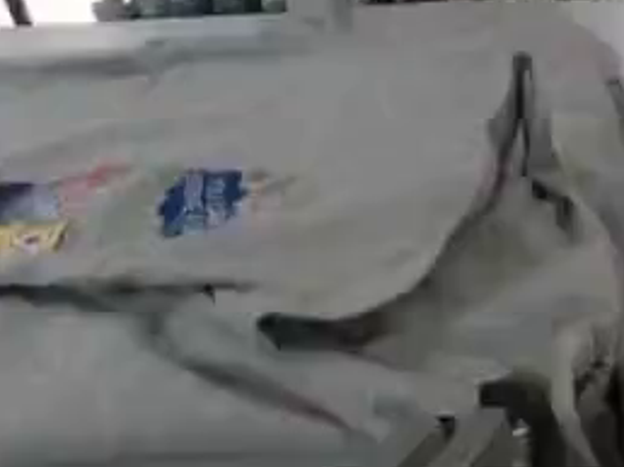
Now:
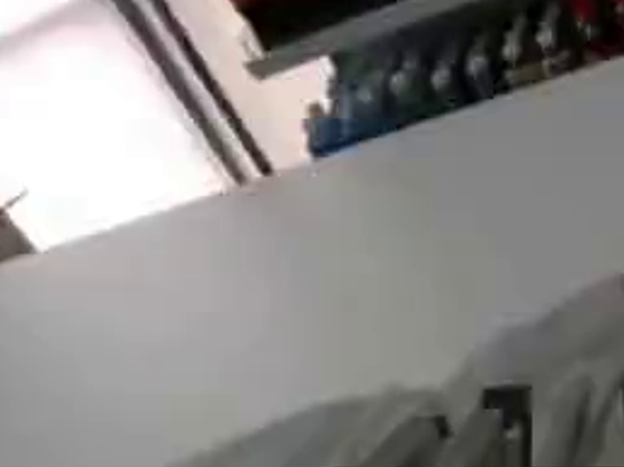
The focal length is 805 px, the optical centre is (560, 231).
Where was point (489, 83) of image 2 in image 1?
hidden
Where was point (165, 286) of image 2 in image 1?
out of view
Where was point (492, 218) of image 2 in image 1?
[341, 130]
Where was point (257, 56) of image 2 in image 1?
out of view
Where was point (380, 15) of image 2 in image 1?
out of view
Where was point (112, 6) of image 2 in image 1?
out of view
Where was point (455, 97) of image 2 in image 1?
hidden
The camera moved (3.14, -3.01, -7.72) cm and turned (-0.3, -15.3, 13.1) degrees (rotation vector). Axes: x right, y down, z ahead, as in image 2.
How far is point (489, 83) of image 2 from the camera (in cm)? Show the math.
Match in image 1: hidden, so can't triangulate
Estimated depth ≈ 144.9 cm
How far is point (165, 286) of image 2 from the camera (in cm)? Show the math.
Match in image 1: out of view, so can't triangulate
Estimated depth ≈ 60.3 cm
